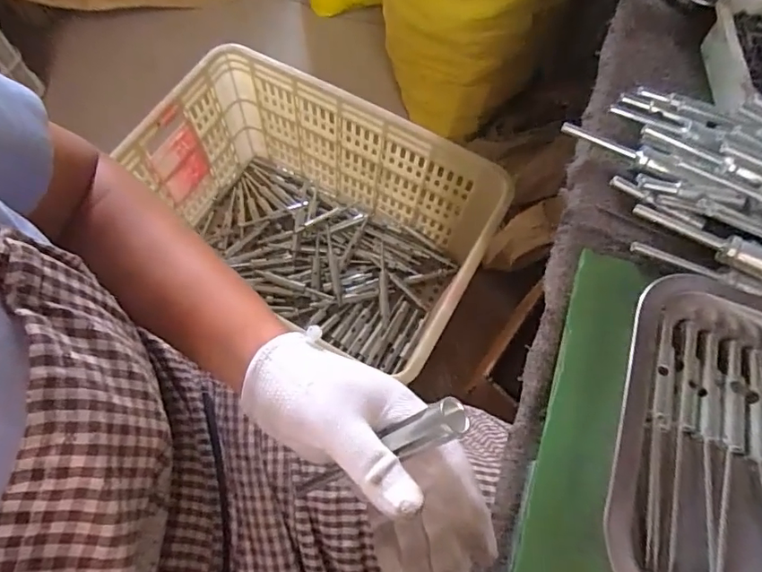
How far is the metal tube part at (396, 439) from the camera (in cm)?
26.9
